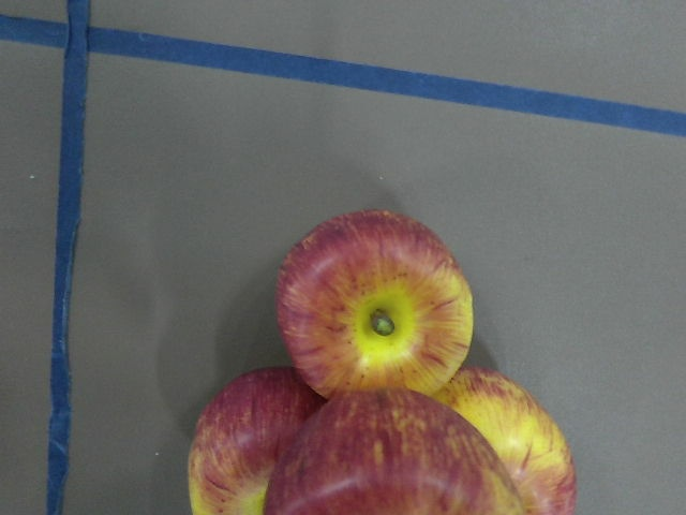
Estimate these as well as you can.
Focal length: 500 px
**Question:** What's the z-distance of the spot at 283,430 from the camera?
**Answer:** Estimated at 169 millimeters.

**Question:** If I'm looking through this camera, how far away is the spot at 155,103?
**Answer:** The spot at 155,103 sits about 206 millimeters away.

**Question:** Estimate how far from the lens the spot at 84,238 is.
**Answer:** Around 214 millimeters.

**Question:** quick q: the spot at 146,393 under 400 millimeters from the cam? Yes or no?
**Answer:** Yes.

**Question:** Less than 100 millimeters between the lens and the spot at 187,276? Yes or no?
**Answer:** No.

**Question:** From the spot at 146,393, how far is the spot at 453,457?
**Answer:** ~156 millimeters

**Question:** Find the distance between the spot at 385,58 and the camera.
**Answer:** I'd estimate 207 millimeters.

